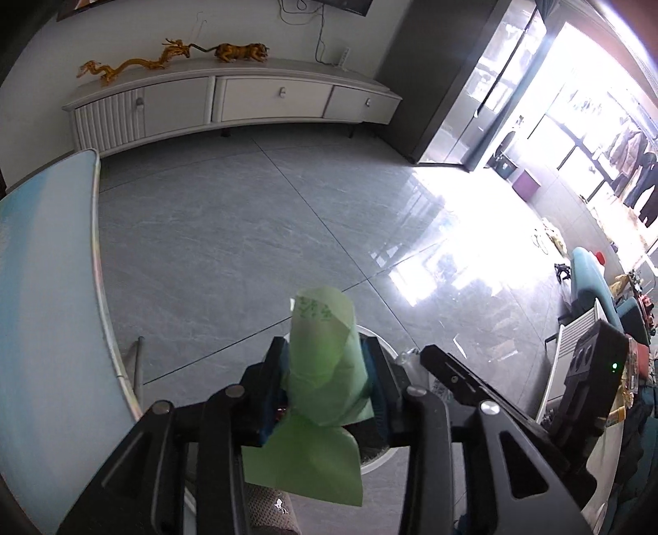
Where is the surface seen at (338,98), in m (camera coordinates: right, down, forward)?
(0.069, -0.956, 1.104)

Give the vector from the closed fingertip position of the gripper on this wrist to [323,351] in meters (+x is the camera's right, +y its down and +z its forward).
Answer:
(0.000, -0.012, -0.057)

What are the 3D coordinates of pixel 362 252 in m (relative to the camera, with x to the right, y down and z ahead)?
(0.132, -0.089, 0.900)

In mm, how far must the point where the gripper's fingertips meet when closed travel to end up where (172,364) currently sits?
546

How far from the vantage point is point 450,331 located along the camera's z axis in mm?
836

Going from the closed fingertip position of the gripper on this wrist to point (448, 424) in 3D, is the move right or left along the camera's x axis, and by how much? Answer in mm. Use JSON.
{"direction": "right", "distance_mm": 36}

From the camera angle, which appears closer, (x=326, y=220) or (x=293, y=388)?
(x=293, y=388)

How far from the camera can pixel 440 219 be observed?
1241 millimetres

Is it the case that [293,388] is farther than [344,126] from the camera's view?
No

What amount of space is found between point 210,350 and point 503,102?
2.494 m

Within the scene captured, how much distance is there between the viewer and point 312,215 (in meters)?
0.921

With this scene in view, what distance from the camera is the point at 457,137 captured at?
1473 mm

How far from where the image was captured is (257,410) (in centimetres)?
6.4

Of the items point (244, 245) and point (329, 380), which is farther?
point (244, 245)

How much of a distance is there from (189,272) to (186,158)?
0.604 metres

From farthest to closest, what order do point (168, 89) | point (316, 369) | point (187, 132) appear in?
1. point (187, 132)
2. point (168, 89)
3. point (316, 369)

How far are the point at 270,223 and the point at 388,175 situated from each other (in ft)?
2.671

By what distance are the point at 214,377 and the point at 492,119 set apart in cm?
247.0

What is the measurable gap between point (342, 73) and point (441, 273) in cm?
123.2

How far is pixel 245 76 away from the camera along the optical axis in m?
0.756

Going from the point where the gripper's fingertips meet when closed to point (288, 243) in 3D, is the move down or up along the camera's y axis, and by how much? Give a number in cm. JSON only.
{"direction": "up", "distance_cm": 14.6}

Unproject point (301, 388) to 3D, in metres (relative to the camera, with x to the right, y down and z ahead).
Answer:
(-0.008, 0.036, 0.077)

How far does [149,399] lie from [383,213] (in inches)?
43.00

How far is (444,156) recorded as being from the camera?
5.308ft

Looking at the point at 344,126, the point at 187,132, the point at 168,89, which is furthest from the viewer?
the point at 344,126

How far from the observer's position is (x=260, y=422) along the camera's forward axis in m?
0.059

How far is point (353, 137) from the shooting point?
146.6 centimetres
